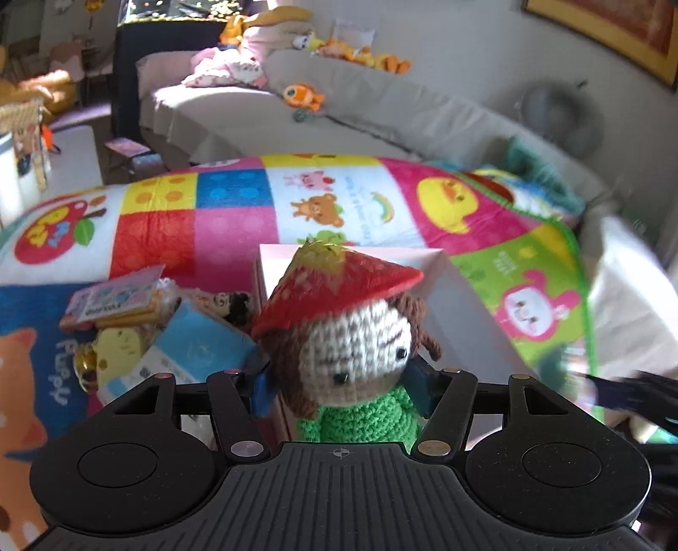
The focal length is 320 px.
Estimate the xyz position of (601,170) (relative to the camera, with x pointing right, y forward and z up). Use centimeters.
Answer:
(89.9, 76.2, 37.6)

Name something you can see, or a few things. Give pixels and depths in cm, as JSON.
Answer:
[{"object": "crochet doll", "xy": [348, 339], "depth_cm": 11.0}]

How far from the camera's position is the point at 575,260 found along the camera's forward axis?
14.81 inches

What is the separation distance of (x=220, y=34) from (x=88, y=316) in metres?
2.209

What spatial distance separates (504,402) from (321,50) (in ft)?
5.582

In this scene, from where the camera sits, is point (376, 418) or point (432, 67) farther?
point (432, 67)

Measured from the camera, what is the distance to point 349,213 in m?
0.413

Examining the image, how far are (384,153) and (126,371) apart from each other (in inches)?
40.57

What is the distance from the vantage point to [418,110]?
1027mm

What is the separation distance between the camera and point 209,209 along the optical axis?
1.136 feet

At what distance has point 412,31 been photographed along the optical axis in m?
1.099

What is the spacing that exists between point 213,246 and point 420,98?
3.383 ft

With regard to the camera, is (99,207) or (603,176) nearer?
(99,207)

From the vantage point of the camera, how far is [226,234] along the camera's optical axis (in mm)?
337

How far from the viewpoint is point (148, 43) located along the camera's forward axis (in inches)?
50.78

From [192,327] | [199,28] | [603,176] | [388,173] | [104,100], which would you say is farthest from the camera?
[104,100]

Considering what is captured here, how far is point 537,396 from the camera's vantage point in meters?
0.074

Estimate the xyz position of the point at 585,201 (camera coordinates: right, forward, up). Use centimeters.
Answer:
(73.4, 71.8, 23.2)
